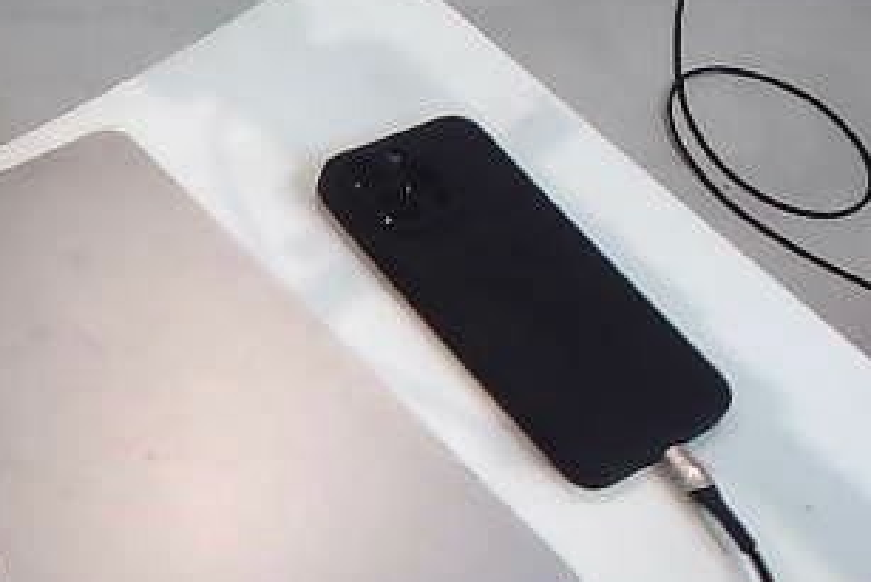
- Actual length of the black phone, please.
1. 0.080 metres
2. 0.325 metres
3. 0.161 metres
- 3
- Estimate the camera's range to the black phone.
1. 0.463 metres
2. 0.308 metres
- 1
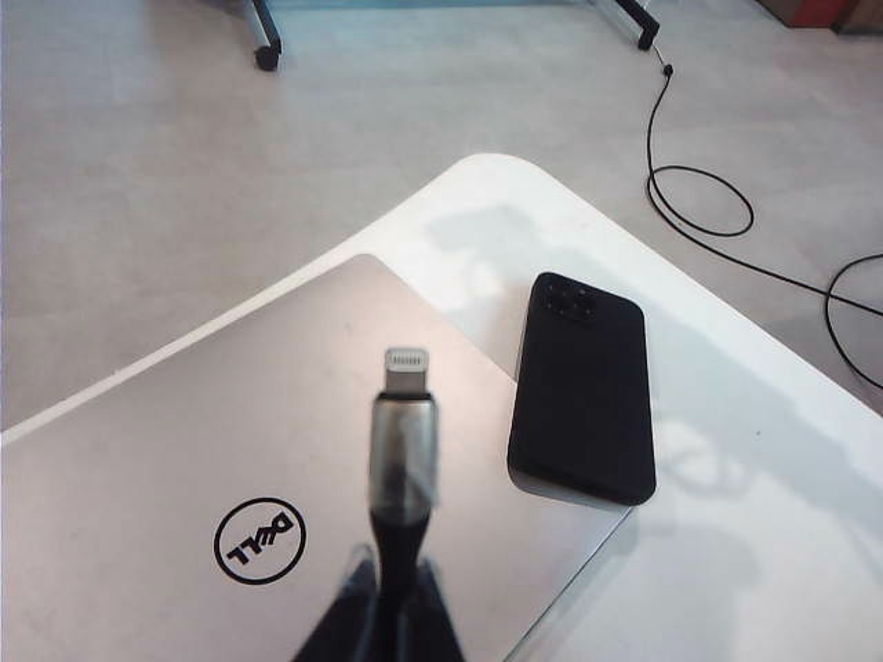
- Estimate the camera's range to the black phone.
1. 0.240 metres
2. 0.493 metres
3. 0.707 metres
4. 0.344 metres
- 4
